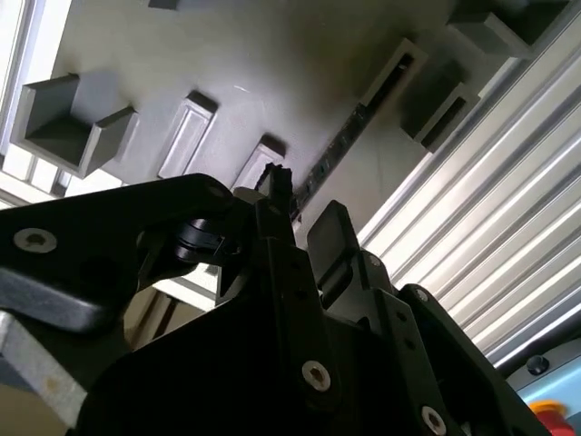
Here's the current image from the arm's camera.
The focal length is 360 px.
Taking 190 mm as the threshold, is point [316, 321] beyond it from the camera? (yes/no)
no

Point [296, 91] or point [570, 258], farther from camera?
Point [570, 258], it's more distant.

Which one's nearer, point [147, 259] or point [308, 156]?
Point [147, 259].

From where the camera stands, is point [16, 344] or point [428, 307] closer?
That's point [16, 344].

